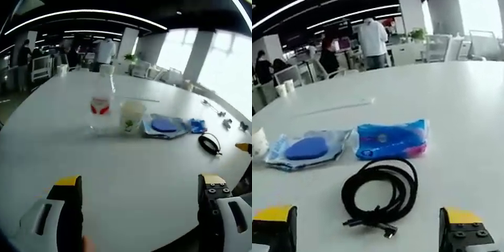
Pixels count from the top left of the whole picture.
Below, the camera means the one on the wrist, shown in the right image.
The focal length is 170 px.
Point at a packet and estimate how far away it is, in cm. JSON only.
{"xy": [393, 139], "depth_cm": 32.5}
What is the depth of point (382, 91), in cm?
63.3
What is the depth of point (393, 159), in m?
0.292
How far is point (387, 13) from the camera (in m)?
4.662
